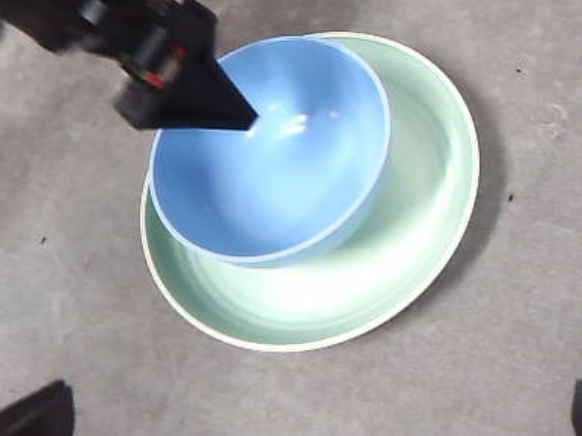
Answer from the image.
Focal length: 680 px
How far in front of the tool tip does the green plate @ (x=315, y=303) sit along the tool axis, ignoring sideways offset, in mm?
That'd be 229 millimetres.
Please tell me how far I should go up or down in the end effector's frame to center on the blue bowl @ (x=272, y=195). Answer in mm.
The up/down offset of the blue bowl @ (x=272, y=195) from the tool axis, in the gripper's frame, is 51 millimetres down.
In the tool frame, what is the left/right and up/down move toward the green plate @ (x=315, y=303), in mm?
Go 4 millimetres to the left and 96 millimetres down.
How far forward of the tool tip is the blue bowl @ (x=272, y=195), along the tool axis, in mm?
Approximately 285 millimetres.
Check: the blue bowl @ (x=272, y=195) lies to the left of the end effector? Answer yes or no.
Yes.
